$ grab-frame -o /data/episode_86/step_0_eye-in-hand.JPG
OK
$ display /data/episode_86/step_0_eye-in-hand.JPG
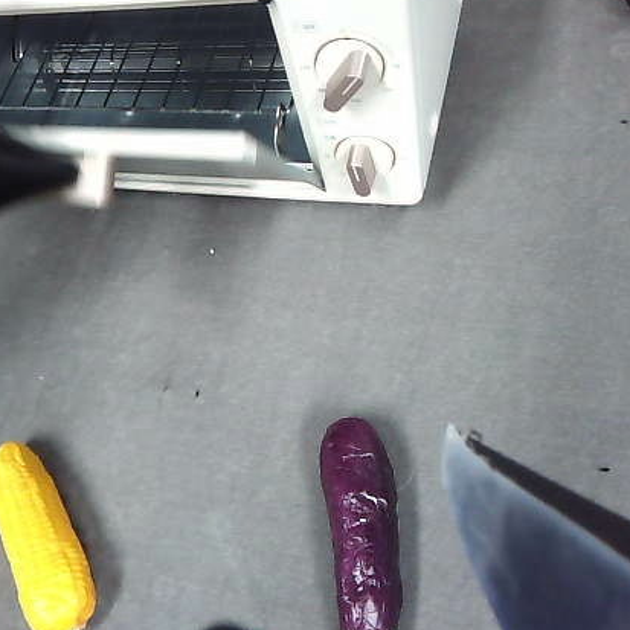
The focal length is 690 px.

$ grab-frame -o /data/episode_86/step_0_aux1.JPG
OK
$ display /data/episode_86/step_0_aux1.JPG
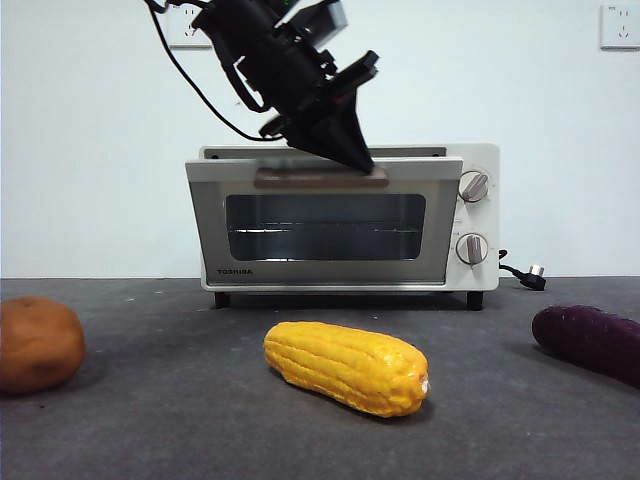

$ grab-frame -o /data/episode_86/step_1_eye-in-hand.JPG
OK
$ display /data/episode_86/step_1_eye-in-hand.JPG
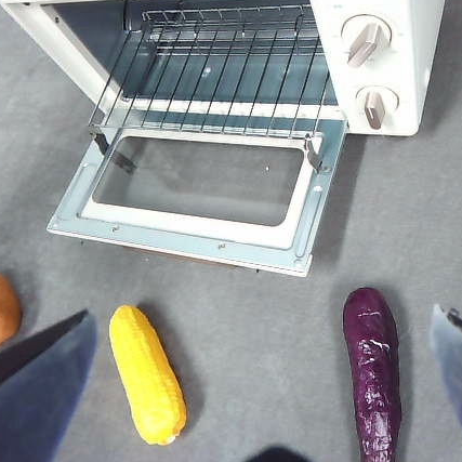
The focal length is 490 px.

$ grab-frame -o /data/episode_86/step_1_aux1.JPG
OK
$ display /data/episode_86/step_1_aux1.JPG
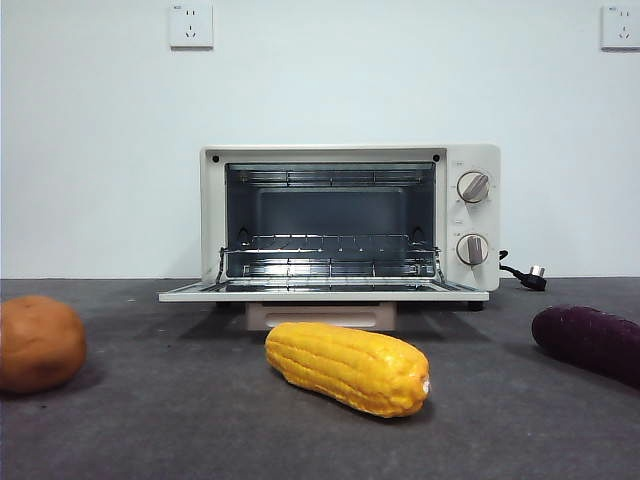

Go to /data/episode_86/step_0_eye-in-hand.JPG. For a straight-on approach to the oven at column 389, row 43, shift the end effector 86 mm right and 75 mm up.
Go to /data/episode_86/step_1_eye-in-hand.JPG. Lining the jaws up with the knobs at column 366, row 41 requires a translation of 69 mm right and 70 mm up.
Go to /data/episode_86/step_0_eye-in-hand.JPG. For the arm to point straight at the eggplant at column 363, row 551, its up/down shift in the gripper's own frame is 176 mm down.
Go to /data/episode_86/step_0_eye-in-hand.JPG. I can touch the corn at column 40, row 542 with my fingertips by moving 105 mm left, 204 mm down and 222 mm forward.
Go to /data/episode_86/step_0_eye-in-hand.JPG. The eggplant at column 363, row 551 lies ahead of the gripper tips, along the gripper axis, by 180 mm.
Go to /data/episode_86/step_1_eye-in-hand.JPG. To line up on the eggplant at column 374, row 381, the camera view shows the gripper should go down.
